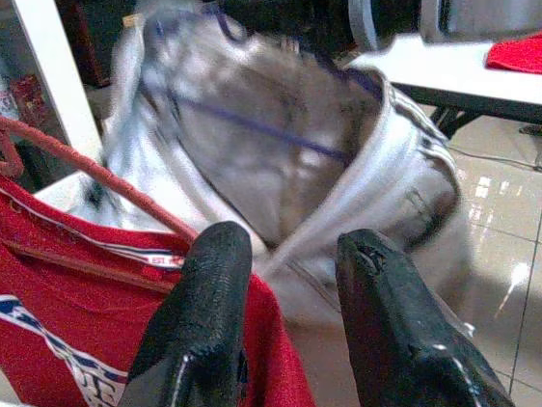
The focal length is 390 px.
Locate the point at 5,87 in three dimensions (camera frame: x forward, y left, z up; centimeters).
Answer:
(67.6, 46.7, 20.4)

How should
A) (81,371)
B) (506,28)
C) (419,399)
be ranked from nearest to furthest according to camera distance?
(419,399), (506,28), (81,371)

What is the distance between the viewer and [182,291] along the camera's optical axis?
0.069m

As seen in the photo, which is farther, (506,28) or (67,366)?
(67,366)

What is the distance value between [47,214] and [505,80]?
1.697ft

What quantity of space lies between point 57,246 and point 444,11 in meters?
0.226

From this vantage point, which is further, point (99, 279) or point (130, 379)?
point (99, 279)

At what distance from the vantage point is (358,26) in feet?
0.696

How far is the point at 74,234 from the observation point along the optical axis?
19.0 centimetres

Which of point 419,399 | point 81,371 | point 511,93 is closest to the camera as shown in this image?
point 419,399

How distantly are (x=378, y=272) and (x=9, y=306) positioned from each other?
0.896ft

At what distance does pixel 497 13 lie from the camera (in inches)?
7.34

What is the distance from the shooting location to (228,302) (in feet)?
0.221

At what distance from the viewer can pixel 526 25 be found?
0.609ft

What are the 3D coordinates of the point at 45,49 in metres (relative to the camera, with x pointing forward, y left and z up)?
(0.634, 0.369, 0.252)

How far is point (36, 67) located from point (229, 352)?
0.732 m

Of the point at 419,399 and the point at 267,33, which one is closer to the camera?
the point at 419,399

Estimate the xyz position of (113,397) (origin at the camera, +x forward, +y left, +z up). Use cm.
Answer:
(28.8, 11.9, -14.7)

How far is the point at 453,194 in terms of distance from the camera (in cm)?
25.4

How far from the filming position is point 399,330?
6.3 cm

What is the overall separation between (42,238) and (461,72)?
1.678 feet

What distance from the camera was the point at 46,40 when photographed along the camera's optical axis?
0.630 meters

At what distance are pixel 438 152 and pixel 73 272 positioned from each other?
22.3cm
